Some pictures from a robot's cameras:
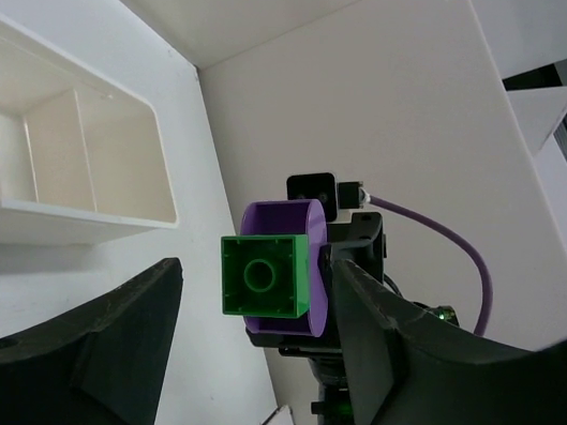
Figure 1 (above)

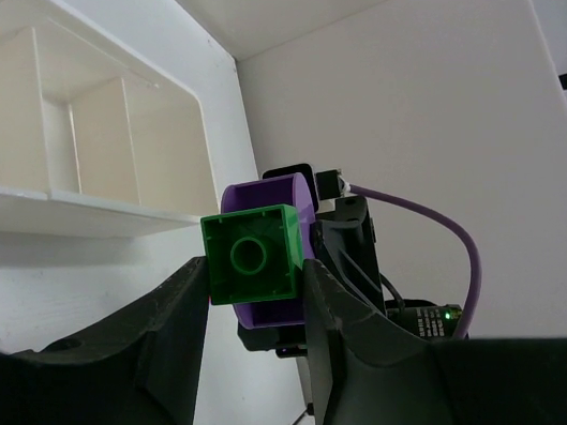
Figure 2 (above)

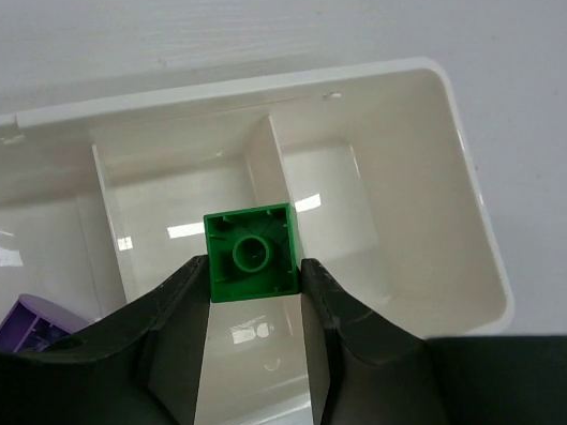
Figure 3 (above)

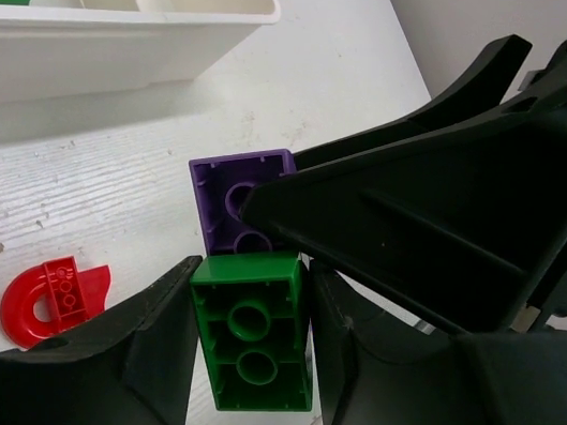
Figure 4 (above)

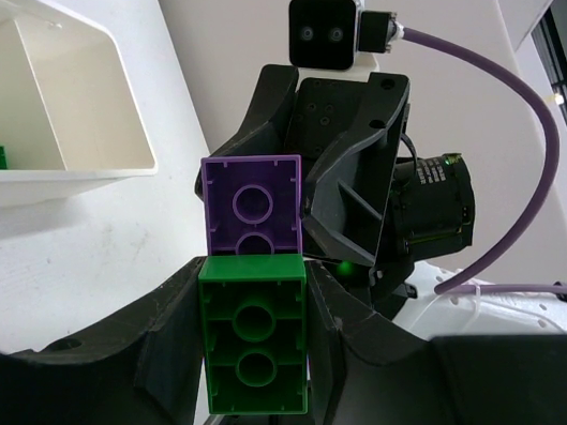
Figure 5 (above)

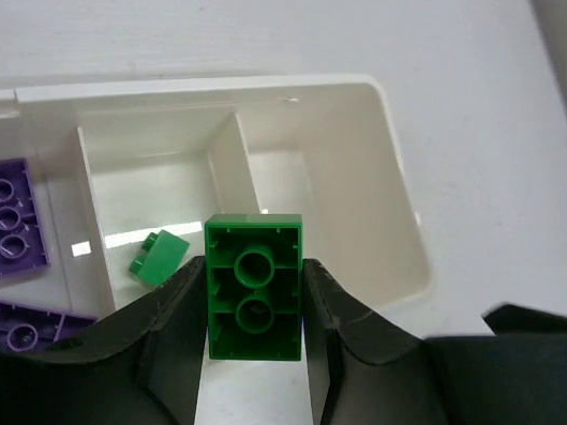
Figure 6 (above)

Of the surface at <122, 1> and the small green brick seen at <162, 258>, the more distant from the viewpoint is the surface at <122, 1>.
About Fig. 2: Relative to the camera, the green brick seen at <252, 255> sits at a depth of 151 millimetres.
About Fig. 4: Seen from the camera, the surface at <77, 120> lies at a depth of 275 millimetres.
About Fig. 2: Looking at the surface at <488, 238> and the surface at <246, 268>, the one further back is the surface at <488, 238>.
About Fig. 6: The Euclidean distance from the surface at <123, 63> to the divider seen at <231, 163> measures 113 millimetres.
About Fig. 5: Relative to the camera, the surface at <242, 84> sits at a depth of 798 millimetres.
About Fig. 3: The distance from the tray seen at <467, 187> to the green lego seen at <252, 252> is 124 millimetres.
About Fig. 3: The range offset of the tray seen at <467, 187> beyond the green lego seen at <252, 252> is 62 millimetres.
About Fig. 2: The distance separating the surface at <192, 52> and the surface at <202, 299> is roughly 637 millimetres.
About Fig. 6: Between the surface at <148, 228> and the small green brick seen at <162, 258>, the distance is 41 millimetres.
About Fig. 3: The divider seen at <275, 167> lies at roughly 220 millimetres from the camera.
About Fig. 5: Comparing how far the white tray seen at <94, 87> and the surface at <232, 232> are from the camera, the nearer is the surface at <232, 232>.
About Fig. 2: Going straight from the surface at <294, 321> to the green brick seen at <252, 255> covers 37 millimetres.
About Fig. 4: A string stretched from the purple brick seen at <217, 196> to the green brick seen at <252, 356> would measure 54 millimetres.
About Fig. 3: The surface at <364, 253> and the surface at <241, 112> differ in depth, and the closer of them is the surface at <241, 112>.
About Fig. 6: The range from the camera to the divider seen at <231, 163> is 263 millimetres.
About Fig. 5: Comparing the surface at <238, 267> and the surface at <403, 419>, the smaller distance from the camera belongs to the surface at <403, 419>.
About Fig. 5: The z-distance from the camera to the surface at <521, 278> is 729 millimetres.
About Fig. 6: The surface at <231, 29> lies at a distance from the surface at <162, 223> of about 169 millimetres.
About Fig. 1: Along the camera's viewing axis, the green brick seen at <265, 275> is 170 millimetres out.
